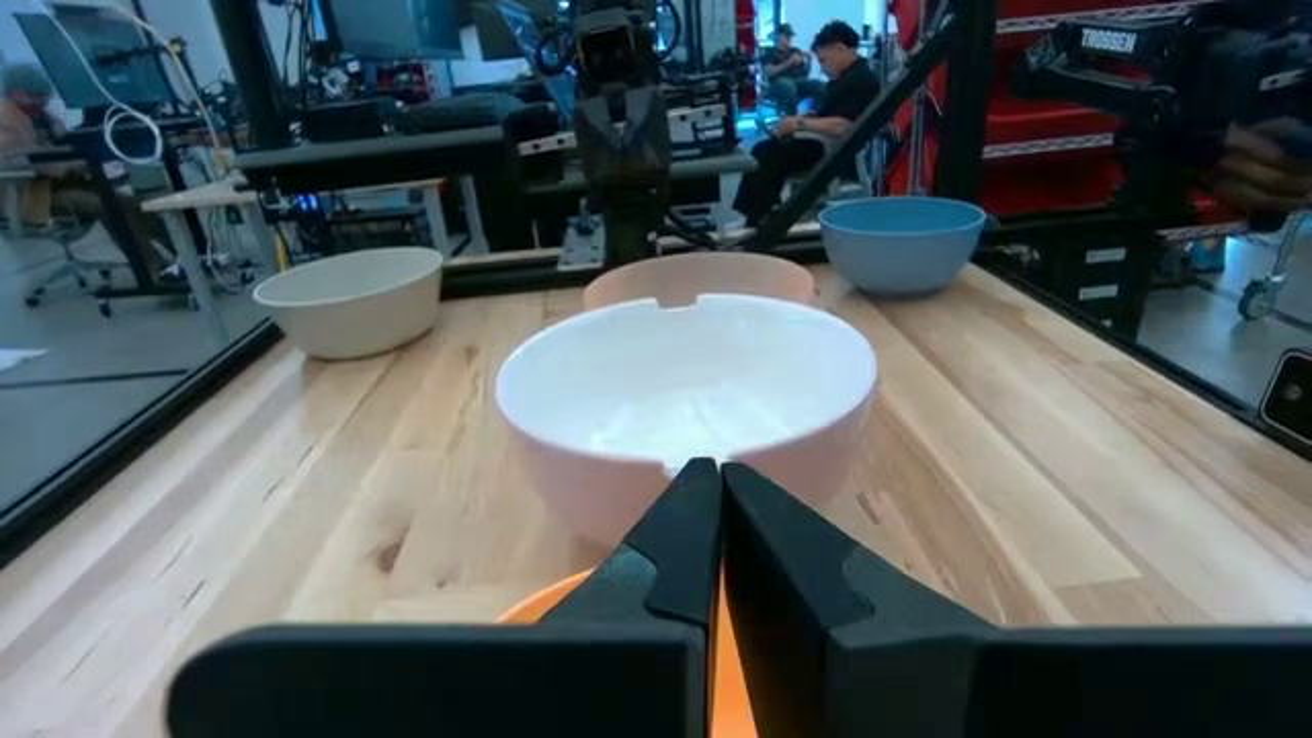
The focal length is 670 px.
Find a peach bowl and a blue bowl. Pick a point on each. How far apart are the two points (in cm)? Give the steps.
Peach bowl: at (677, 277), depth ≈ 58.3 cm
Blue bowl: at (898, 238), depth ≈ 57.7 cm
Gap across the image ≈ 19.6 cm
Depth gap = 58.3 - 57.7 = 0.6 cm
Straight-line distance = √(gap across the image² + depth gap²) = √(19.6² + 0.6²) = 19.6 cm
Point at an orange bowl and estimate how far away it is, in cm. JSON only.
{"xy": [730, 708], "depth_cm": 24.4}
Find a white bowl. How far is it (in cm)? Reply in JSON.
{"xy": [353, 304], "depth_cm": 56.6}
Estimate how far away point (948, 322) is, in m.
0.567
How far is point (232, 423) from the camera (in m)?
0.516
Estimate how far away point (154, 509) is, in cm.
41.5
